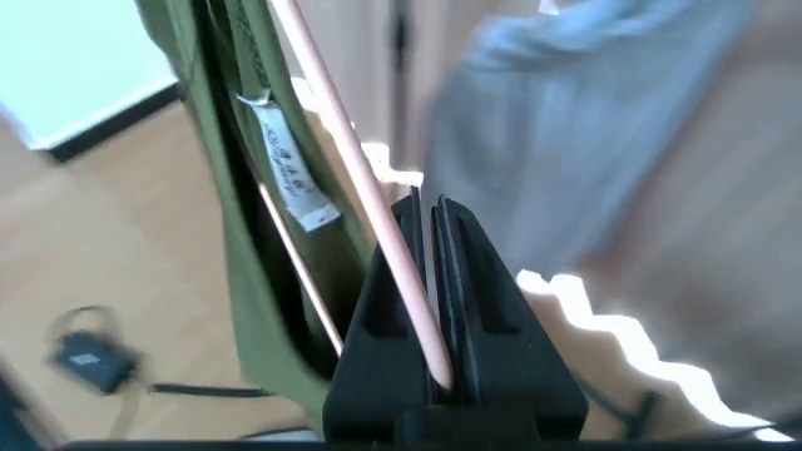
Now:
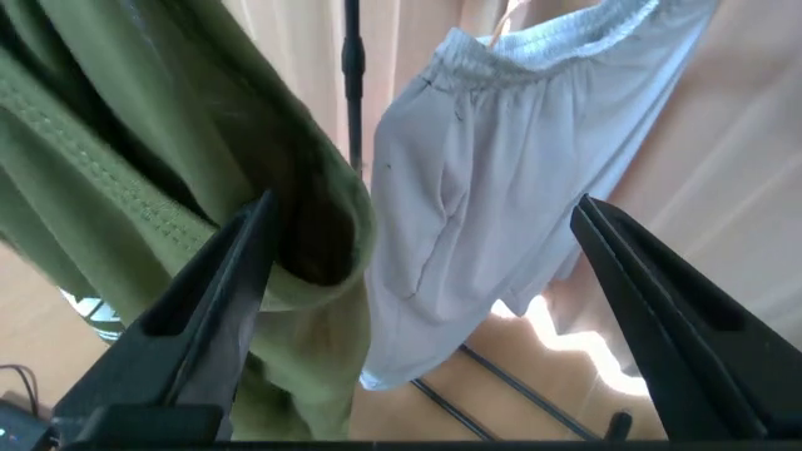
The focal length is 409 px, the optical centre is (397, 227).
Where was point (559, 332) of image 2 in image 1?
[594, 312]
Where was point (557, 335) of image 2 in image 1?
[592, 315]
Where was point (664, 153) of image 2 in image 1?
[706, 136]
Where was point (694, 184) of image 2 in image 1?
[737, 168]
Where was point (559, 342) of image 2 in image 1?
[590, 323]
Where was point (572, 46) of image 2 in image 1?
[607, 29]
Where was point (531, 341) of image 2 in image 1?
[559, 319]
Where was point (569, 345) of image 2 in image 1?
[600, 326]
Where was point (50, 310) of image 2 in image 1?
[121, 264]
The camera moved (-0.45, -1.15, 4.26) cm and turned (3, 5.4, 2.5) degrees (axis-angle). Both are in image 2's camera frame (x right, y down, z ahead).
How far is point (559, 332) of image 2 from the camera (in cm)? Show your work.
Same point in image 1: (594, 312)
Lens distortion: small
With the camera's turn undone = (594, 312) rotated by (-3, -5.4, -2.5) degrees = (554, 323)
Parallax in y = 323 - 332 = -9 px, too small to triangulate
Depth ≈ 111.1 cm
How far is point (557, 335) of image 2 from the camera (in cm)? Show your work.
Same point in image 1: (592, 315)
Lens distortion: small
With the camera's turn undone = (592, 315) rotated by (-3, -5.4, -2.5) degrees = (553, 326)
Parallax in y = 326 - 335 = -9 px, too small to triangulate
Depth ≈ 109.8 cm
